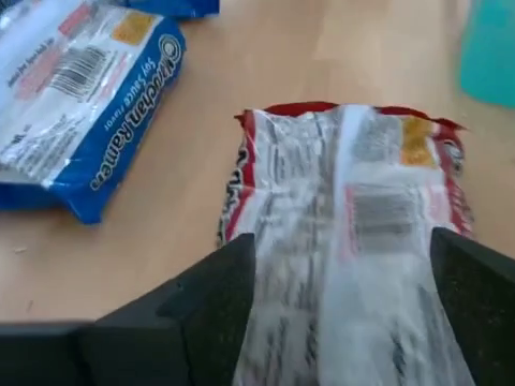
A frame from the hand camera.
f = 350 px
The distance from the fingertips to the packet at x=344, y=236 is 0.9 inches.
